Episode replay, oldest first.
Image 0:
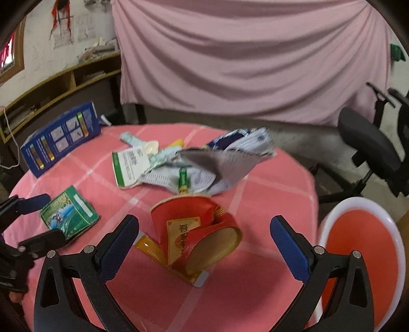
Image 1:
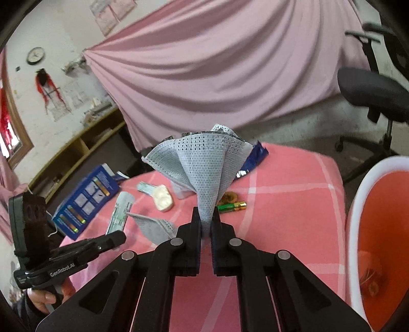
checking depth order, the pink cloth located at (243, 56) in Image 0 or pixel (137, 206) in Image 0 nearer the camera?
pixel (137, 206) in Image 0
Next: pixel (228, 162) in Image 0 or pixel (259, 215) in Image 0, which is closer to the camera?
pixel (228, 162) in Image 0
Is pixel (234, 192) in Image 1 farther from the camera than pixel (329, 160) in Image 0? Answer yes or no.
no
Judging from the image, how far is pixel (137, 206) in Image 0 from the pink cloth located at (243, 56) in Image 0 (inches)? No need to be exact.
35 inches
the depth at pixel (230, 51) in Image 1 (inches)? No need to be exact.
26 inches
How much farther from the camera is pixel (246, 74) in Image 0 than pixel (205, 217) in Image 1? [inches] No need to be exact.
25 inches
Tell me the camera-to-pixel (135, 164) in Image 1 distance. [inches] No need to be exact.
58 inches
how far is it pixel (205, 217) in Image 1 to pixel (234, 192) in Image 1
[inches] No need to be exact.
5 inches
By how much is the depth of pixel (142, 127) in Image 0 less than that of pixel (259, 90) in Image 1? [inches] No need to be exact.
18 inches
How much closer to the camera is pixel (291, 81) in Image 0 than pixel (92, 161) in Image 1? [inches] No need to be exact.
11 inches
